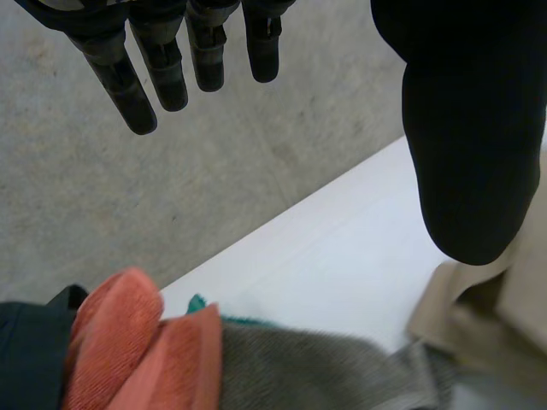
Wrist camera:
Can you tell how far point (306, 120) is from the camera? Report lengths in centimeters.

66.2 cm.

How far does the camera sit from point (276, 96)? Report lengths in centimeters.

62.6 cm.

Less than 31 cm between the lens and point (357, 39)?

Nope.

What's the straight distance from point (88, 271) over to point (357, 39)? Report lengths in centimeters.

66.2 cm.

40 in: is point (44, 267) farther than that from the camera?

Nope.

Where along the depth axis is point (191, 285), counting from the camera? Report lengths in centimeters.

56.7 cm.

